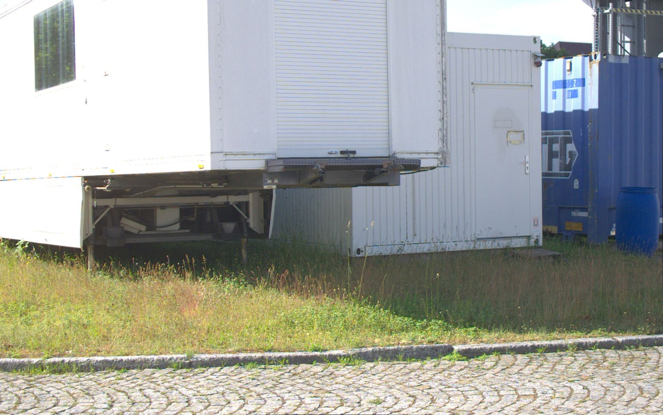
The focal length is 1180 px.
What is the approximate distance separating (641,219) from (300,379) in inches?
338

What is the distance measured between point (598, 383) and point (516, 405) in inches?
35.0

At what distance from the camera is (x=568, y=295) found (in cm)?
1179

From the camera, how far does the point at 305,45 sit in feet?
34.8

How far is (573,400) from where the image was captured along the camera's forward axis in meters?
7.65

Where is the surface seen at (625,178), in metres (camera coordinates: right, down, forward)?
(4.18, -0.34, 16.71)

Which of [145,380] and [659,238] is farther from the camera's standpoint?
[659,238]

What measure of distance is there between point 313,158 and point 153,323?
2.07 metres

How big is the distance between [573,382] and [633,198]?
8341 mm

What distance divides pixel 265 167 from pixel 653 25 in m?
16.2

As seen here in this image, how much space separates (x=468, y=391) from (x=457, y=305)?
2892mm

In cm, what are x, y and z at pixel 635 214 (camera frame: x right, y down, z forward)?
(413, 15, 1596)

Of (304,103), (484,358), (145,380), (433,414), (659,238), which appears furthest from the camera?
(659,238)

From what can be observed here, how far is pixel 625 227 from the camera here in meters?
16.7

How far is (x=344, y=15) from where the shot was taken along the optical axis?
35.4ft

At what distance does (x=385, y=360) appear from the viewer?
914cm

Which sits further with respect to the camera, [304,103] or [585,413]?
[304,103]

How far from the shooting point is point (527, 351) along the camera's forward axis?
9.30m

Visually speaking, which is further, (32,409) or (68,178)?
(68,178)

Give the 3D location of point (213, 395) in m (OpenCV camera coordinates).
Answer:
(-0.78, 1.30, 8.04)

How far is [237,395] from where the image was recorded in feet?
26.3

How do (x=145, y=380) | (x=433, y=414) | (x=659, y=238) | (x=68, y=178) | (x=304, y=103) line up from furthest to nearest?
(x=659, y=238)
(x=68, y=178)
(x=304, y=103)
(x=145, y=380)
(x=433, y=414)

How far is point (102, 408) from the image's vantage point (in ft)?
25.7
